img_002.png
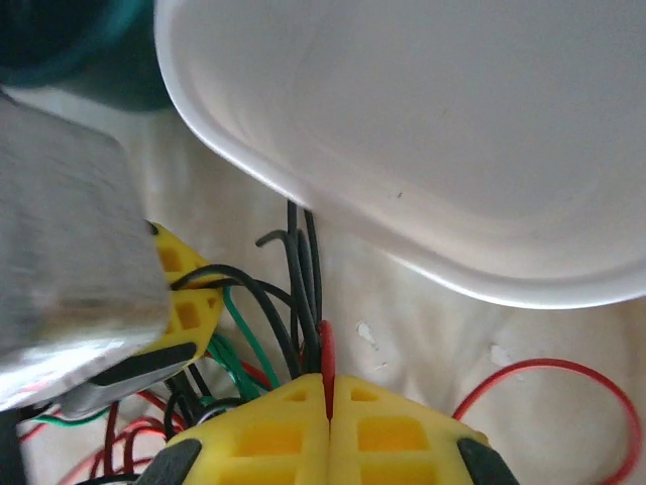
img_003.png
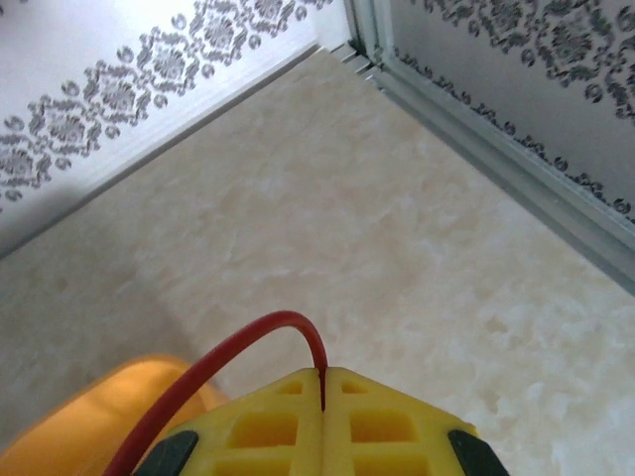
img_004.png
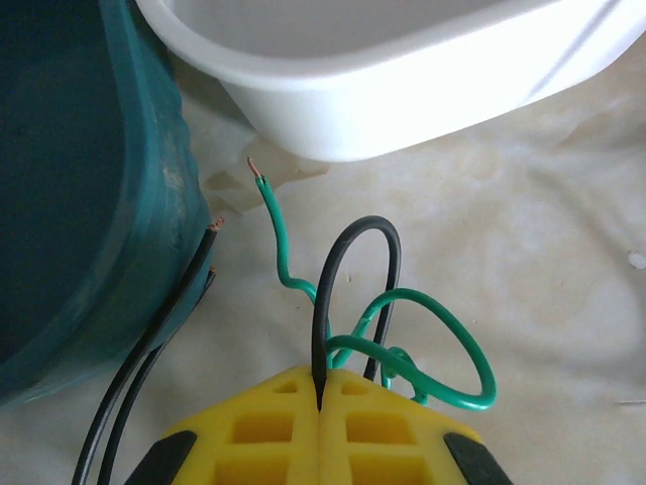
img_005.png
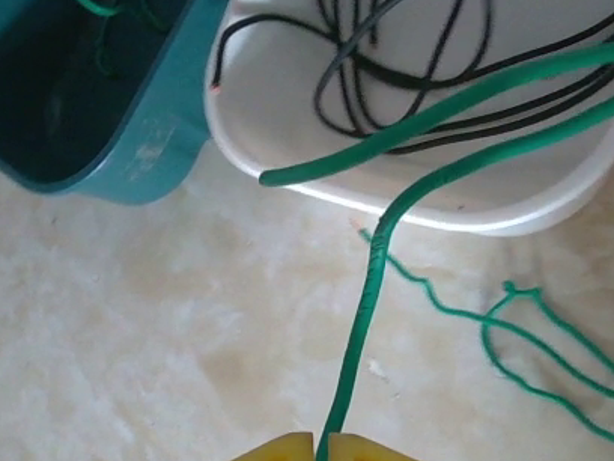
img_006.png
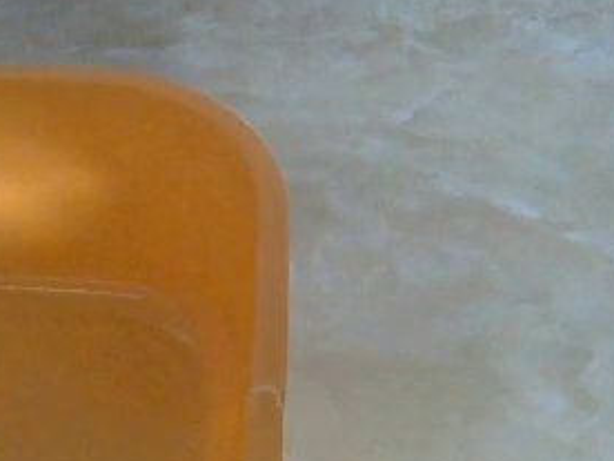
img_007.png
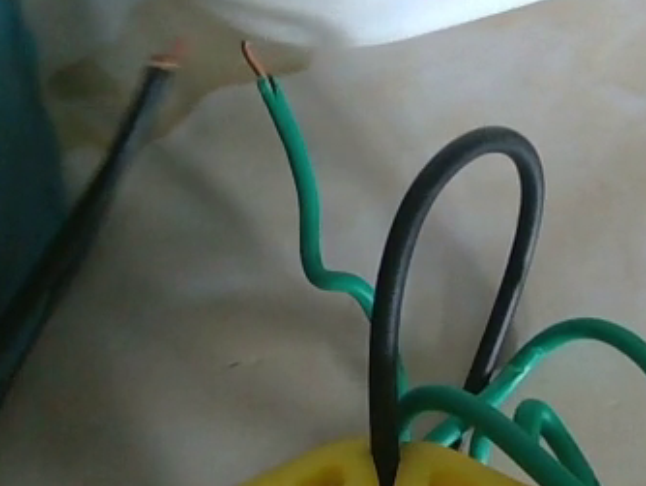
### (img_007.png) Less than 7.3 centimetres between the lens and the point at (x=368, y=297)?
no

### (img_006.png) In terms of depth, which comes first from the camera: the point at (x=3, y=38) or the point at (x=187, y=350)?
point at (x=187, y=350)

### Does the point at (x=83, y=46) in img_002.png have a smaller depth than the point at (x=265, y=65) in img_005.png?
yes

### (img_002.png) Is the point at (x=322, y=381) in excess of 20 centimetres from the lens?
no

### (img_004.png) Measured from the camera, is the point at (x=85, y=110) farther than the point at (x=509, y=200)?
yes

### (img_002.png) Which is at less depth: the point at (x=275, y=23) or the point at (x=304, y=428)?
point at (x=304, y=428)

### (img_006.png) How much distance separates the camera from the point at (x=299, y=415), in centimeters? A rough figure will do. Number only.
21

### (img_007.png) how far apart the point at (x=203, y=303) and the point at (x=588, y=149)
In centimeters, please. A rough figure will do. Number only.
6

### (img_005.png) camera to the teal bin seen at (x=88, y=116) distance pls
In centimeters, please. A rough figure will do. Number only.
37

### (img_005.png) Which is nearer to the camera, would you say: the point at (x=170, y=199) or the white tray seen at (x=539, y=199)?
white tray seen at (x=539, y=199)

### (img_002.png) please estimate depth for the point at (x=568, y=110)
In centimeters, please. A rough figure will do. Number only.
14

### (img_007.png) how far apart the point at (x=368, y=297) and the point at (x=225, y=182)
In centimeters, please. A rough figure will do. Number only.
3

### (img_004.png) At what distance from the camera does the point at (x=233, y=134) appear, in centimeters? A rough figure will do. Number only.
16

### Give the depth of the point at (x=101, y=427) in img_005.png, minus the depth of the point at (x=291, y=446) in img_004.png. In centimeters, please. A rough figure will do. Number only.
25

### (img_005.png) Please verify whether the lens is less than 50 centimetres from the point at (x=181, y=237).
yes

